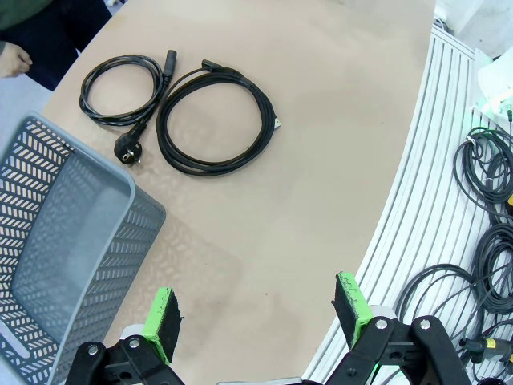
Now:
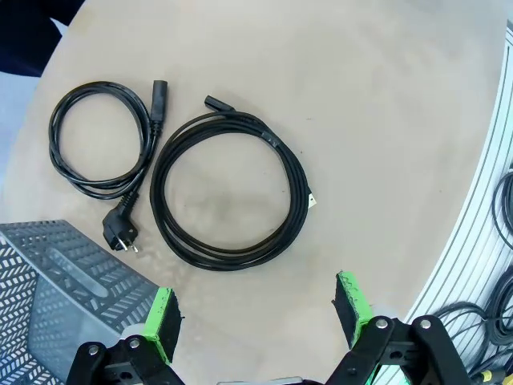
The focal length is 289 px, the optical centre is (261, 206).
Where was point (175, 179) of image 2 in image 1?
[176, 114]
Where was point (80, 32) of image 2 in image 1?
[113, 28]
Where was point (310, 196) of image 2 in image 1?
[276, 119]
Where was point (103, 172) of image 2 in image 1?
[121, 111]
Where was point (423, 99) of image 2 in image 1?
[360, 62]
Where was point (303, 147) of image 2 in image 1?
[271, 91]
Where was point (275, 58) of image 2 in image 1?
[251, 41]
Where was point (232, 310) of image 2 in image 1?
[214, 217]
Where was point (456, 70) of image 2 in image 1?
[387, 44]
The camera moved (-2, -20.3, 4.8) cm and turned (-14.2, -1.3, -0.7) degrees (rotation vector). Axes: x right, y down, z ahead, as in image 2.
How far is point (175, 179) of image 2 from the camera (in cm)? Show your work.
In image 1: (176, 114)
Lens distortion: too large to triangulate
Estimated depth ≈ 31.2 cm
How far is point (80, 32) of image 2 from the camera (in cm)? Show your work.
In image 1: (113, 28)
Lens distortion: too large to triangulate
Estimated depth ≈ 29.7 cm
